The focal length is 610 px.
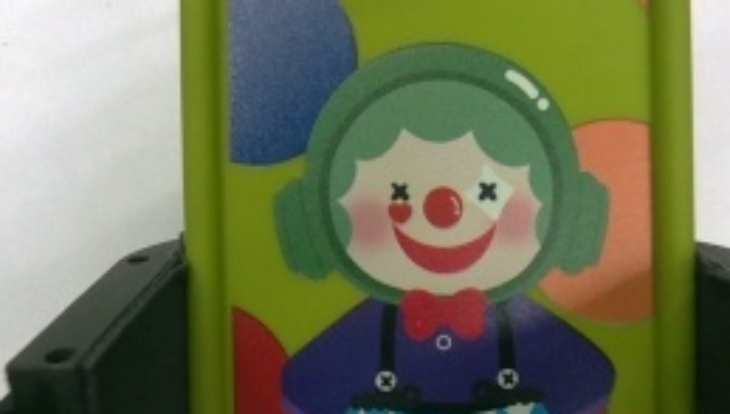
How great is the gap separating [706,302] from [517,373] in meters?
0.027

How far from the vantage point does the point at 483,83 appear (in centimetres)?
8.2

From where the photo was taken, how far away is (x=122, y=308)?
0.069m

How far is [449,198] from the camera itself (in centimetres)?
8.2

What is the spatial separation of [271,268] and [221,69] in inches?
1.10

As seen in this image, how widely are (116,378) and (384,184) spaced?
0.131 feet

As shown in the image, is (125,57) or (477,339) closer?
(477,339)

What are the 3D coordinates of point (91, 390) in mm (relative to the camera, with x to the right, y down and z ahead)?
(-27, 18, 59)

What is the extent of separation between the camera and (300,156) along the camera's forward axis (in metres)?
0.083

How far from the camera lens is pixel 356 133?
82 millimetres

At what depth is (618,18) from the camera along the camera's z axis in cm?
8.2

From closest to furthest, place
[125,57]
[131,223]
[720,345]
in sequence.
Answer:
[720,345] → [131,223] → [125,57]

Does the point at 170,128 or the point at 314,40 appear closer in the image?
the point at 314,40

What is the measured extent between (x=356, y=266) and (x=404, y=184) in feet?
0.042

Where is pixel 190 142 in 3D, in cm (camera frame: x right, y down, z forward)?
(-2.3, -0.9, 8.3)

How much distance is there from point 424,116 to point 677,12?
0.037m

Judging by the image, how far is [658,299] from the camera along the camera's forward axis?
0.082 meters

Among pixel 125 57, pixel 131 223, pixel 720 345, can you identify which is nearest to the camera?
pixel 720 345

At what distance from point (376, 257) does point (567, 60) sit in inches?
1.46

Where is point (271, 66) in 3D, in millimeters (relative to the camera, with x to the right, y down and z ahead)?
(-12, -19, 84)

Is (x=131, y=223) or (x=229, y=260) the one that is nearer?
(x=229, y=260)

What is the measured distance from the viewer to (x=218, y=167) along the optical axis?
83mm

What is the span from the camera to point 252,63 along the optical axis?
8.4cm
